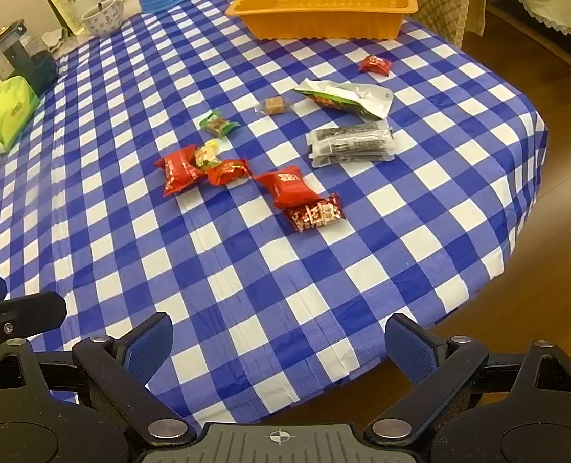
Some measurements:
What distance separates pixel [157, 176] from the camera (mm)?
425 millimeters

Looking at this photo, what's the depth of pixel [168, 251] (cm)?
36.5 centimeters

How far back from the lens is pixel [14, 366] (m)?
0.070 meters

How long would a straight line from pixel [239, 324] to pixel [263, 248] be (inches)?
2.9 inches

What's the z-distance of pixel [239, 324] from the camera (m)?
0.310 meters

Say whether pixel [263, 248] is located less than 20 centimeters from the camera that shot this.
No

